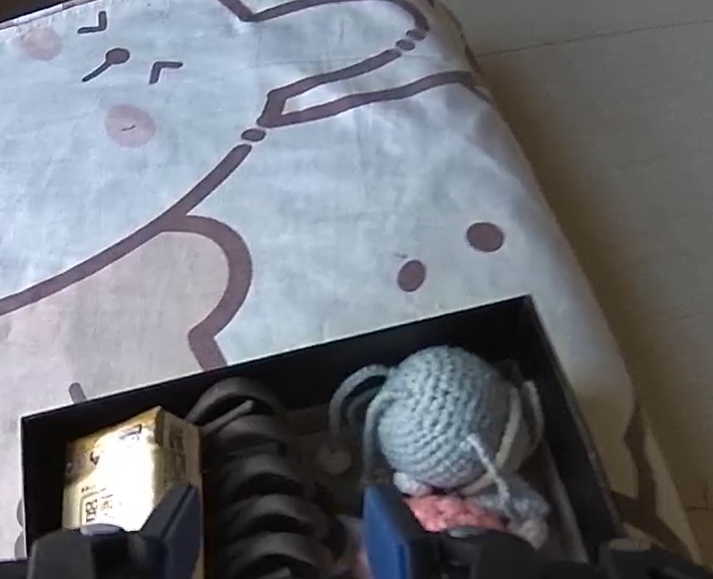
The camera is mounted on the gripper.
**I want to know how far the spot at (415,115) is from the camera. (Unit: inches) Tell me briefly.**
Looks like 16.9 in.

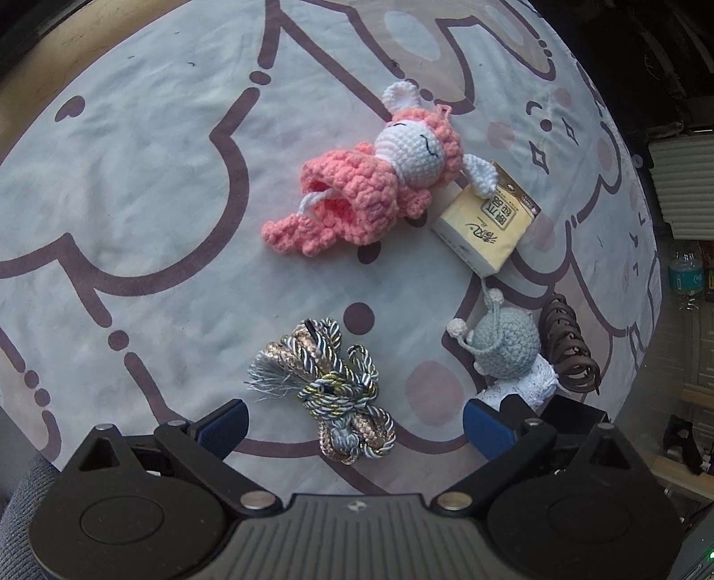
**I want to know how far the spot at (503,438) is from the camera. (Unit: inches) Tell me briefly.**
Looks like 3.9 in.

